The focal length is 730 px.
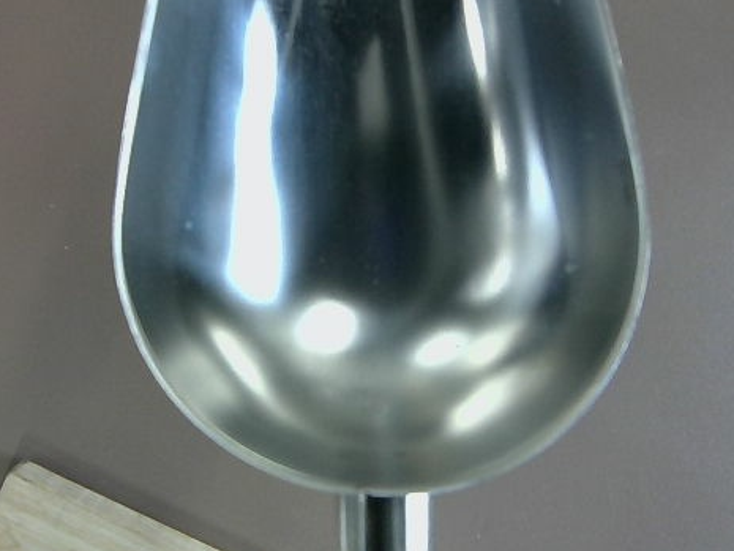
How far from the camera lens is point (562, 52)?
0.162 m

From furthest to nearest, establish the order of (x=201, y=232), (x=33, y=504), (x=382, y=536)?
(x=33, y=504) > (x=201, y=232) > (x=382, y=536)

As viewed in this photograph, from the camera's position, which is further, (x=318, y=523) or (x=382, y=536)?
(x=318, y=523)

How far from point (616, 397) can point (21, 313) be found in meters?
0.293

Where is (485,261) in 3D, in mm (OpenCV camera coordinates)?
(24, -3, 150)

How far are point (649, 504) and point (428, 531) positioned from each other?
109 mm

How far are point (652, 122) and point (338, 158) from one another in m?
0.246

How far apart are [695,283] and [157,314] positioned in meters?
0.292

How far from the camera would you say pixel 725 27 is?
13.53 inches

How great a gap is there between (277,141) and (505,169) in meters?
0.048

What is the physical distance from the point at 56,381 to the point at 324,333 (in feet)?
0.841

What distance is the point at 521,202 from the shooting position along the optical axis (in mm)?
153

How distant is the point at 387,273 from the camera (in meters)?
0.148

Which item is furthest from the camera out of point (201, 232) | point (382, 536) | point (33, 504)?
point (33, 504)

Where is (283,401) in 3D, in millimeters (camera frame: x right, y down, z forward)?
(-16, 25, 141)

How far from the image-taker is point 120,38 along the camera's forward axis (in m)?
0.334

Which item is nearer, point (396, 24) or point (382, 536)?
point (382, 536)

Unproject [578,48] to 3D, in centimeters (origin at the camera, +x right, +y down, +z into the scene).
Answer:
(5.1, -5.5, 18.0)

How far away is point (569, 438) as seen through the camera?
366 mm

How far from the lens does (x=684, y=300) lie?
0.359m

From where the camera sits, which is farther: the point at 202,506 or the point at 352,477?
the point at 202,506

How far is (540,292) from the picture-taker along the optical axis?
0.151 m

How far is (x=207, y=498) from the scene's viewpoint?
363 millimetres
